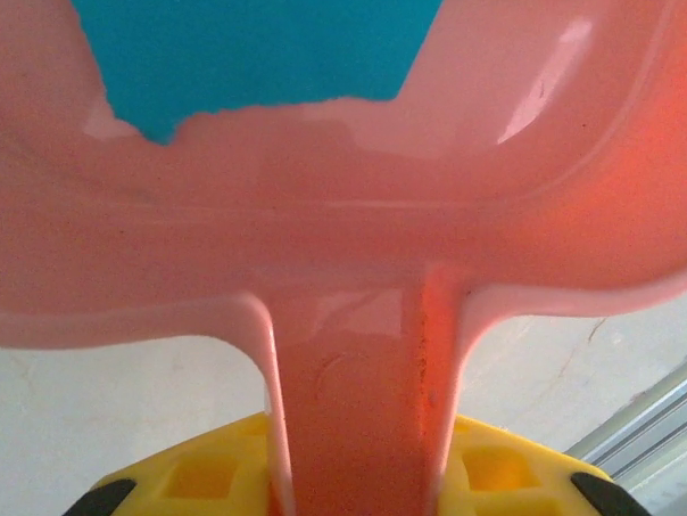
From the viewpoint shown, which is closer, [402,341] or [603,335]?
[402,341]

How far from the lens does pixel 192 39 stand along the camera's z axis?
76mm

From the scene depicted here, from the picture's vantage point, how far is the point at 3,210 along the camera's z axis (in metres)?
0.07

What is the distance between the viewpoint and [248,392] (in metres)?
0.14

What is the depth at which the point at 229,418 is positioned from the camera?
14.1 cm

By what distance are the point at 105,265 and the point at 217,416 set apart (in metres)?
0.09

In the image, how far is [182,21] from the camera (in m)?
0.07

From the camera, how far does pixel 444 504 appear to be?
2.40 inches

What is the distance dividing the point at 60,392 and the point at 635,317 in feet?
0.62

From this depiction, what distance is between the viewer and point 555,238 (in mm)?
76

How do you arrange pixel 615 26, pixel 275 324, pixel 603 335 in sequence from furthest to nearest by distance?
pixel 603 335, pixel 615 26, pixel 275 324

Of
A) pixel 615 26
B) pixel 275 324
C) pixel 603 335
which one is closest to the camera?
pixel 275 324

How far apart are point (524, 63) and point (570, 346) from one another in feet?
0.38

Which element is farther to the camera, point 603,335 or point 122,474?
point 603,335

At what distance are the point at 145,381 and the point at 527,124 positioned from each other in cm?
11.5

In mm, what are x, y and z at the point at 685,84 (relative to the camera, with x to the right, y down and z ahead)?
(59, -30, 77)

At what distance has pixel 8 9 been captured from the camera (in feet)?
0.23

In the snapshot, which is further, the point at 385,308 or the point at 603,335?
the point at 603,335

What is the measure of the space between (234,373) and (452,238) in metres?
0.08

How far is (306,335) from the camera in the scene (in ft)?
0.20

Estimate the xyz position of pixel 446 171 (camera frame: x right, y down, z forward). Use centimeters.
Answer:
(2.0, -1.7, 8.7)

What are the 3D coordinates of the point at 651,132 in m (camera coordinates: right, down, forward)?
(0.055, -0.022, 0.079)

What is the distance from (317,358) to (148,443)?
10.6 cm
